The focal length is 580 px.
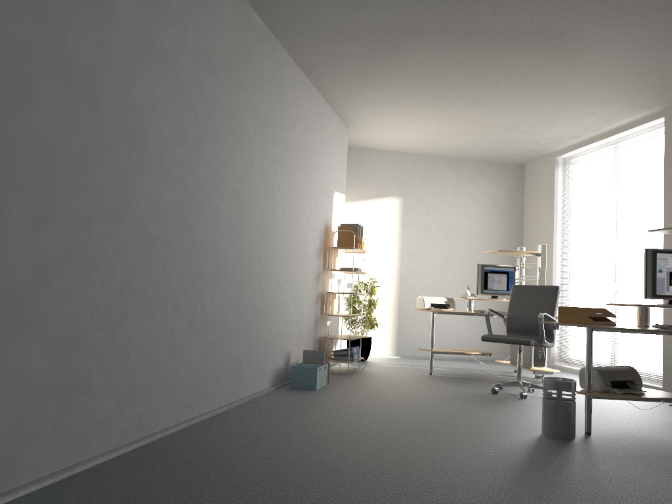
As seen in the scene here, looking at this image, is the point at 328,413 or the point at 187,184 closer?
the point at 187,184

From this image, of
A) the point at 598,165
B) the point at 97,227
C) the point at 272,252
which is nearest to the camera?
the point at 97,227

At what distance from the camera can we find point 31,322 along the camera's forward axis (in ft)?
7.74

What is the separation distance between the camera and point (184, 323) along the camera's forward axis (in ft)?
11.7

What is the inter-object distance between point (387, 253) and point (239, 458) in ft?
18.6

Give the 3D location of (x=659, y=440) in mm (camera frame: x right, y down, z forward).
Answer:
(2126, 1241, 3828)

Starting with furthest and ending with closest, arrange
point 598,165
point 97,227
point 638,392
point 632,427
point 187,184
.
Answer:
point 598,165
point 632,427
point 638,392
point 187,184
point 97,227

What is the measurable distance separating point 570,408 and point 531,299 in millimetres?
2155

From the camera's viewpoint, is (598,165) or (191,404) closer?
(191,404)

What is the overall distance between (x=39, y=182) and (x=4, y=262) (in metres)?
0.36

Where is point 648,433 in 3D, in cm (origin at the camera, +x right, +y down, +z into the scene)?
(217, 126, 403)

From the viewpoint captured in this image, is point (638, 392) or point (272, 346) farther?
point (272, 346)

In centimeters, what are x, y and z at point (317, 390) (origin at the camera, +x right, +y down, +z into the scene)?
(-17, 123, 517)

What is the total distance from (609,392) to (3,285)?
3.69 meters

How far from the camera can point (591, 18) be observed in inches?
170

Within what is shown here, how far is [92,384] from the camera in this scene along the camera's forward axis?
2.74 meters

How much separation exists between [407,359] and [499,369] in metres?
1.25

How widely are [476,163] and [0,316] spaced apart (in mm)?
7577

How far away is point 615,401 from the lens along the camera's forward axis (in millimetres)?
5366

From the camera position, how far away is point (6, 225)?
7.29 feet

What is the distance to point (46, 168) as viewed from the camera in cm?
241

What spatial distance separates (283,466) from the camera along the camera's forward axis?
285cm

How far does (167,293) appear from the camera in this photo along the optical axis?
3.36 metres
